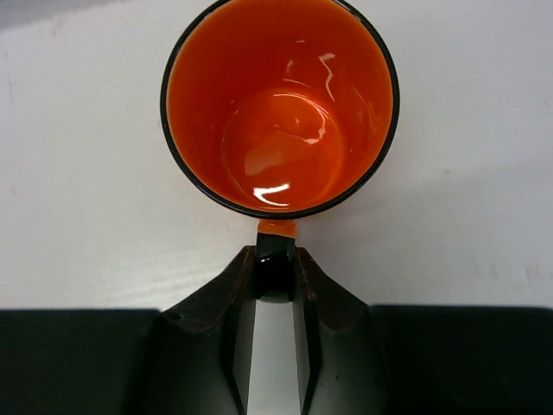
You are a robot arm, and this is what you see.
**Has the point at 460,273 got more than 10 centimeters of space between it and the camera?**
yes

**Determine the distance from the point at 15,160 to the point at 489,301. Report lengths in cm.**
It's about 30 centimeters.

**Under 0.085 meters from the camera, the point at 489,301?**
no

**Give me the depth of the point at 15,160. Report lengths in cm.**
About 21 centimeters from the camera.

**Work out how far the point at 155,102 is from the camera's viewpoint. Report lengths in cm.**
Depth: 22 centimeters.

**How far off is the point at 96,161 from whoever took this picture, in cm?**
It's roughly 21 centimeters from the lens.

